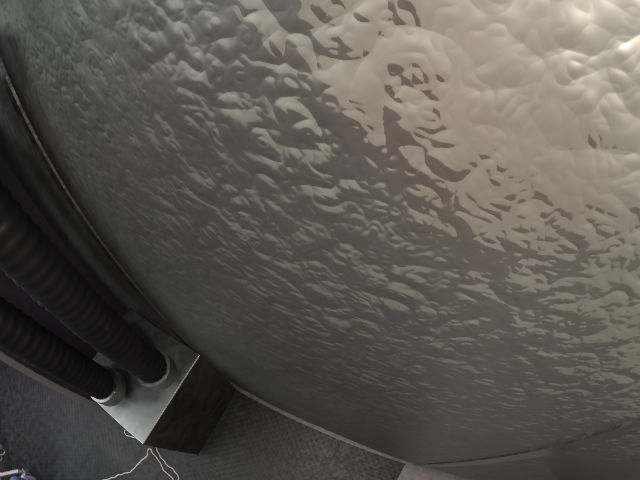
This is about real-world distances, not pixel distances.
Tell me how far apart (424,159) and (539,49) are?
3.61 inches

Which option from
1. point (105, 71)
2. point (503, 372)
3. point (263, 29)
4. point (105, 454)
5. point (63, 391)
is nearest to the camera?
point (263, 29)

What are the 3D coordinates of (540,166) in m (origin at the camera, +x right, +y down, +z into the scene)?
(0.120, -0.040, 0.143)

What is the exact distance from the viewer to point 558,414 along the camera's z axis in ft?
1.110

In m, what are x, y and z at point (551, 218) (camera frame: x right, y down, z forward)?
(0.142, -0.013, 0.161)

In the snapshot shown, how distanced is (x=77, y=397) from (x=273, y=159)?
5.894 ft

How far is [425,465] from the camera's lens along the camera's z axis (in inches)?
48.61

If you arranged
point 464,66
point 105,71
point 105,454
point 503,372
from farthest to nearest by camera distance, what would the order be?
point 105,454
point 503,372
point 105,71
point 464,66

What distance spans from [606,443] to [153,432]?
1.418 metres

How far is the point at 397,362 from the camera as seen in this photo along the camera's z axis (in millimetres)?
414

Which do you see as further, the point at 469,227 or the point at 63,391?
the point at 63,391

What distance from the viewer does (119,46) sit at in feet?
0.660

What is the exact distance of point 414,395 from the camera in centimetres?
49.7

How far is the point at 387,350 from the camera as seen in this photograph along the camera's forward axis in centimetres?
39.6

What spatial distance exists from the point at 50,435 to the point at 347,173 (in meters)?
2.558

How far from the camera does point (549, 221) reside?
0.163 meters

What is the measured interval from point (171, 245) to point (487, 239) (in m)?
0.440

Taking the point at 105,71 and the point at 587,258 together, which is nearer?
the point at 587,258

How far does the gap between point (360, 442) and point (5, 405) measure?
104.99 inches

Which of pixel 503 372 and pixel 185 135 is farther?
pixel 503 372

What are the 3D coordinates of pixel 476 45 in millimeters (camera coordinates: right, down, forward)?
(72, -89, 116)

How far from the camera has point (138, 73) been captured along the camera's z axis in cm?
21.7

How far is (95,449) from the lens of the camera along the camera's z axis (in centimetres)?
134.2
